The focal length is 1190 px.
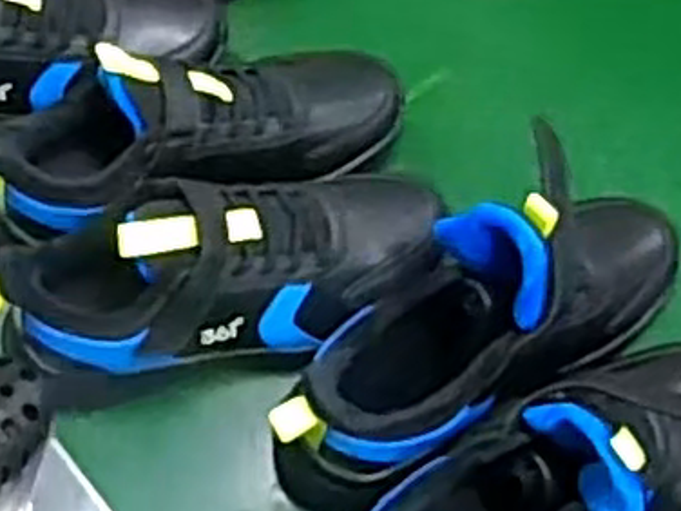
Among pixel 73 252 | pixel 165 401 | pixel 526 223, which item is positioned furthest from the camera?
pixel 165 401

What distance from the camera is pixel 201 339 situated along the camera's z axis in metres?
0.671

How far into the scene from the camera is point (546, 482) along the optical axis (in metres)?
0.607

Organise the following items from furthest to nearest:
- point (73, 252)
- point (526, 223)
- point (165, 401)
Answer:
point (165, 401) → point (73, 252) → point (526, 223)

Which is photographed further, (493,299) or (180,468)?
(180,468)

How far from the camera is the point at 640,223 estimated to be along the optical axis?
2.338ft

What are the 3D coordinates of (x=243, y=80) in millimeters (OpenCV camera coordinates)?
(-58, -105, 712)

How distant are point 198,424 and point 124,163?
0.173 metres

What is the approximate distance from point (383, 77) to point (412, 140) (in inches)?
2.32

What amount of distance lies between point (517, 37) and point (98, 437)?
1.305 ft

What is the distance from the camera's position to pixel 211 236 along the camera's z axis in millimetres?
645

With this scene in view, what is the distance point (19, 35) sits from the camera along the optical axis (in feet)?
2.350

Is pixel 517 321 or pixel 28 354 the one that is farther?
pixel 28 354

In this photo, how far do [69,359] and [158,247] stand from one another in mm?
98

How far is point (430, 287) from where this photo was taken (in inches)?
25.89

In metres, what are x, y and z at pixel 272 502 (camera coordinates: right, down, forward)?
(-0.041, 0.148, 0.719)

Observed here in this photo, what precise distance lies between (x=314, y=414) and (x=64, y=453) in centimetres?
15.6

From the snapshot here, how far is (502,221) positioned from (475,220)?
14 millimetres

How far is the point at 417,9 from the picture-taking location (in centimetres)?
84.7

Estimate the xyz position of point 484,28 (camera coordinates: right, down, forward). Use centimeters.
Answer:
(10.0, -15.9, 84.2)

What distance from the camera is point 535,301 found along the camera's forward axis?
599 mm

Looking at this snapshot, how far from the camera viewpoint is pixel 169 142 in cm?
67.1

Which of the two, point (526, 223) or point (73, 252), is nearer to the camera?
point (526, 223)
